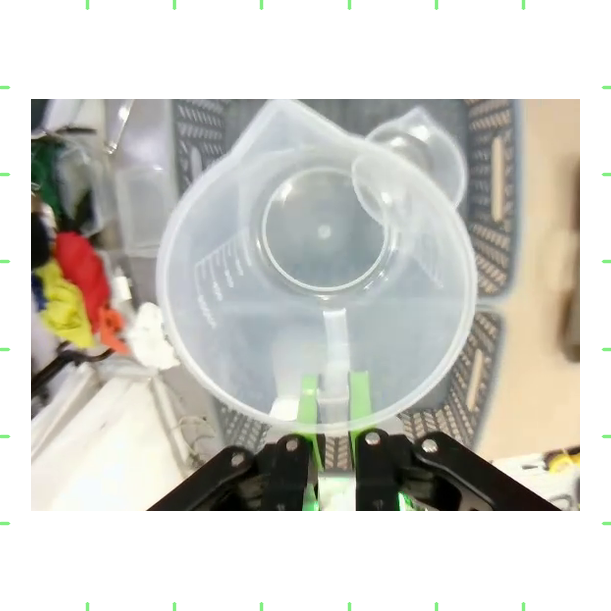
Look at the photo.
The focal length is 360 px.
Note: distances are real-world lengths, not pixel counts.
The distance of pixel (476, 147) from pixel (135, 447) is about 160 centimetres.
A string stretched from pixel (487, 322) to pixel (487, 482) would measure 30 centimetres.
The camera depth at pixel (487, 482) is 8 centimetres.
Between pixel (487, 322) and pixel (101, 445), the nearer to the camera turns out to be pixel (487, 322).
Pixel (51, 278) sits 123 centimetres from the camera.
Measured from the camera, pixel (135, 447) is 136 centimetres away.
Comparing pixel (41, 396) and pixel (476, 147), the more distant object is pixel (41, 396).
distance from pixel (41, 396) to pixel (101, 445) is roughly 96 centimetres
